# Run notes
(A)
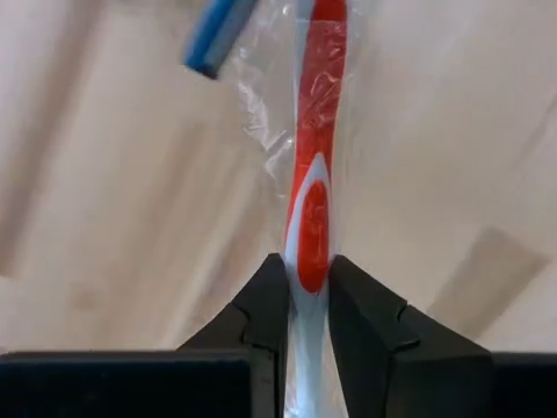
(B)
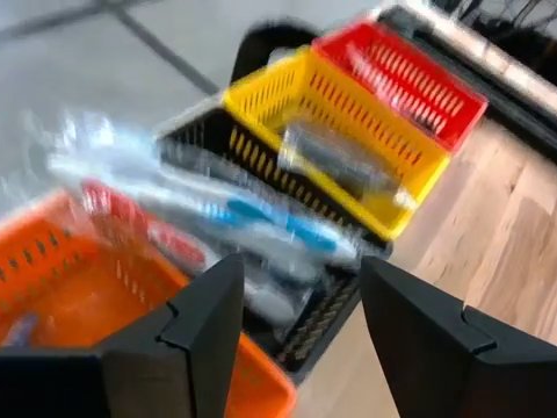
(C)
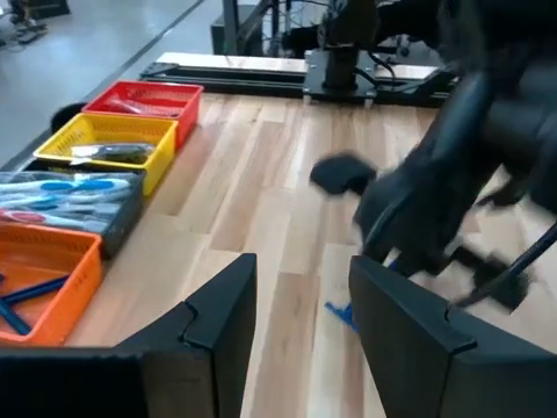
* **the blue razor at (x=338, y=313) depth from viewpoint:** 35.9 cm.
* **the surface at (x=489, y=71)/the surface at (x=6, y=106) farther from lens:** The surface at (x=6, y=106).
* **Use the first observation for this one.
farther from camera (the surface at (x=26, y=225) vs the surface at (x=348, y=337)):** The surface at (x=26, y=225).
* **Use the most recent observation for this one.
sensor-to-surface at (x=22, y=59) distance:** 317.4 cm.
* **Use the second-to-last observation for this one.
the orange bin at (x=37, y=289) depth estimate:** 20.4 cm.
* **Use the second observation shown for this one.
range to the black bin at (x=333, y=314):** 21.0 cm.
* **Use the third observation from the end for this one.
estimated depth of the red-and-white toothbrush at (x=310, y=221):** 9.3 cm.
